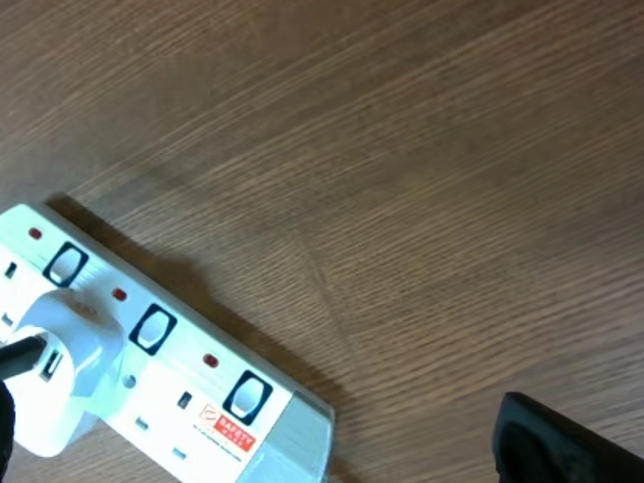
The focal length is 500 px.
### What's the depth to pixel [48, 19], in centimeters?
25 centimeters

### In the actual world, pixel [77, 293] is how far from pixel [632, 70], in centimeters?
26 centimeters

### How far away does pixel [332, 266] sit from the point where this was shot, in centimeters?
24 centimeters

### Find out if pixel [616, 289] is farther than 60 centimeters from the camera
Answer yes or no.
No

